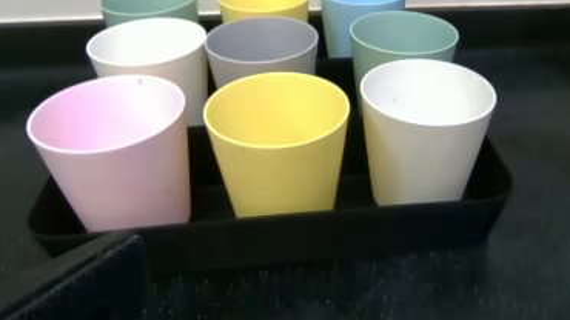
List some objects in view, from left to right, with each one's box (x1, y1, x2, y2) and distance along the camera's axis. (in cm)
- pink cup: [26, 75, 189, 231]; 22.4 cm
- black tray: [28, 58, 511, 275]; 26.3 cm
- white cup: [86, 18, 206, 126]; 36.2 cm
- yellow cup: [203, 72, 350, 217]; 30.5 cm
- gray cup: [205, 17, 319, 88]; 36.4 cm
- green cup: [350, 11, 459, 92]; 37.6 cm
- white cup: [359, 60, 496, 206]; 25.5 cm

